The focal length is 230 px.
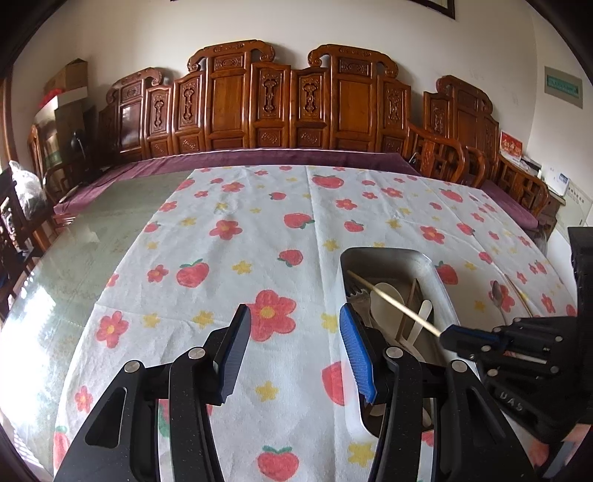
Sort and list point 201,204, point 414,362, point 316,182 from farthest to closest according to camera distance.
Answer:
point 316,182 → point 201,204 → point 414,362

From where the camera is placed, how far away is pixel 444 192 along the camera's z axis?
0.557 meters

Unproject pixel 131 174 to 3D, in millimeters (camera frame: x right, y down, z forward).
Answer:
(-891, -422, 941)

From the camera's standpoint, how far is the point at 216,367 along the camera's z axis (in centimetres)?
7.1

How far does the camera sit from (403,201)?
483 millimetres

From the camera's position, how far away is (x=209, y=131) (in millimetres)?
1103

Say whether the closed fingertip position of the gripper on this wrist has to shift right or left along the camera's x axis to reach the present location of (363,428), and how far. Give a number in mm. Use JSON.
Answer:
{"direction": "right", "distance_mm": 47}

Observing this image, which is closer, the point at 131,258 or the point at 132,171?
the point at 131,258

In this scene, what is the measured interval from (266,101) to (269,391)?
1281 millimetres

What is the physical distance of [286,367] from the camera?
206mm

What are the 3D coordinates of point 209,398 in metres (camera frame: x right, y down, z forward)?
(-0.030, 0.050, 0.063)

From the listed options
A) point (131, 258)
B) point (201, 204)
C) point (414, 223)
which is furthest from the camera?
point (201, 204)

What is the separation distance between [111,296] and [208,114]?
1191 mm

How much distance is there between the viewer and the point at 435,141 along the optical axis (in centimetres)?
81.2

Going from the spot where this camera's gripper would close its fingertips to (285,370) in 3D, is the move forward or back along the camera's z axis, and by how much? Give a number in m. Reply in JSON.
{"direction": "forward", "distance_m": 0.073}

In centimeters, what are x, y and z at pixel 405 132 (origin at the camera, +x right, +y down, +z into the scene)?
(63.3, -69.3, 107.9)

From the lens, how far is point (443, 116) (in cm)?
101.7

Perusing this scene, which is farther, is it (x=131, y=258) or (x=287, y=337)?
(x=131, y=258)

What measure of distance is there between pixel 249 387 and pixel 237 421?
38mm

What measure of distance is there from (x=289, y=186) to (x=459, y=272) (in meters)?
0.395

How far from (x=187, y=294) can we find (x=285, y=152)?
97.8 cm

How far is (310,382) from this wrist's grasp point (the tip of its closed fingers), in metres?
0.112

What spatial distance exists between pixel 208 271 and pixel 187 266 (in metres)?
0.036

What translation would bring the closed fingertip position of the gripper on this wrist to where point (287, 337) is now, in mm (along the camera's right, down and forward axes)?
(-9, 56, 102)

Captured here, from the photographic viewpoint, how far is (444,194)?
0.544 m

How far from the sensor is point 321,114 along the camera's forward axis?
1069 millimetres

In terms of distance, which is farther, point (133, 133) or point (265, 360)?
point (133, 133)
